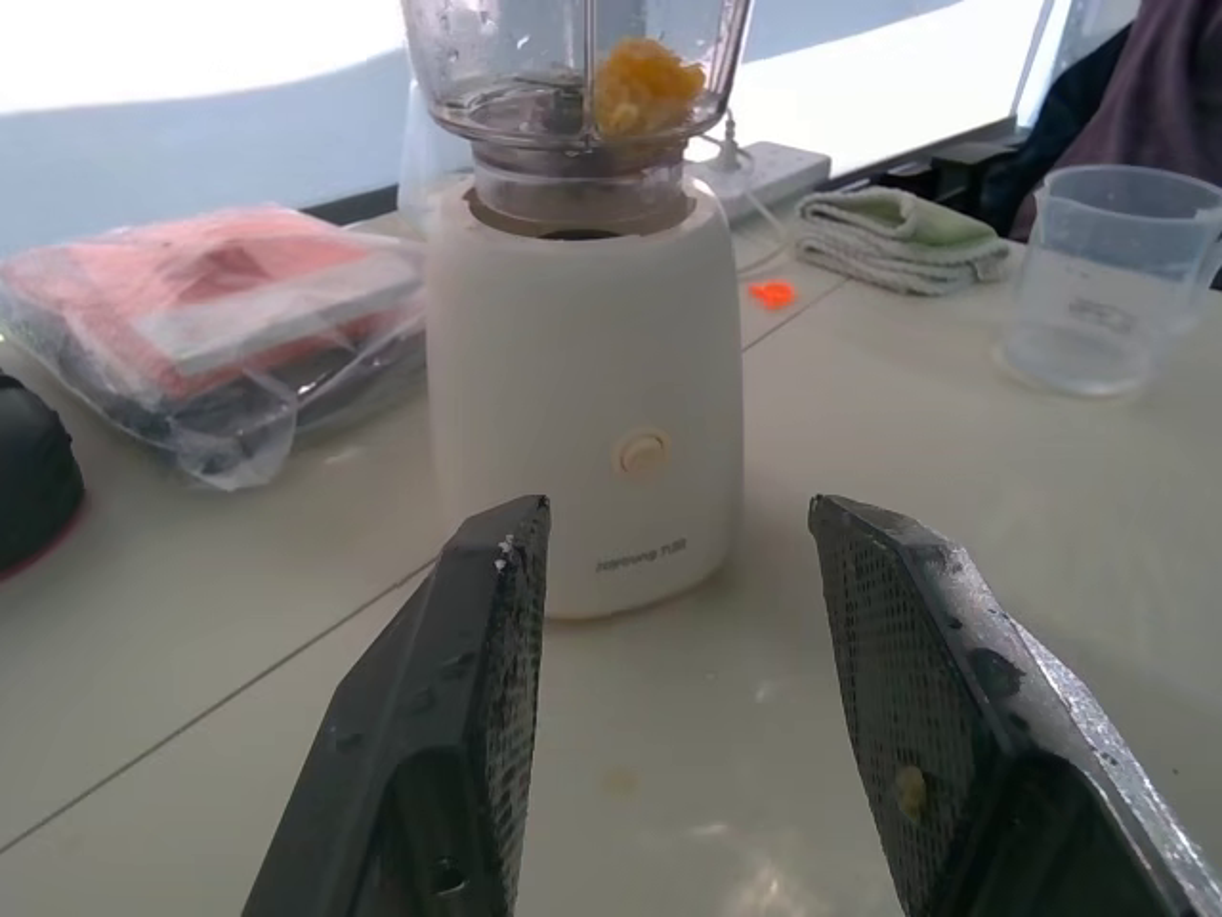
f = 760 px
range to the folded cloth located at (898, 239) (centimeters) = 56.1
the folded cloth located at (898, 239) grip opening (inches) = 3.0
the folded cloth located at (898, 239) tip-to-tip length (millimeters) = 164
